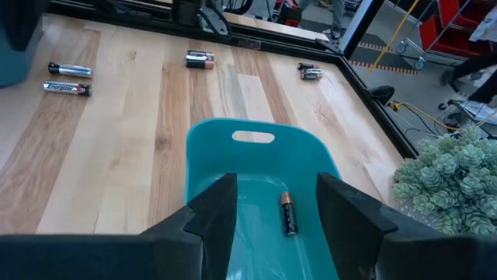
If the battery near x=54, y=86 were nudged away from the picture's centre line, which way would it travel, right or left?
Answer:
left
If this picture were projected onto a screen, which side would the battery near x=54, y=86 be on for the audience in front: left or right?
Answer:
left
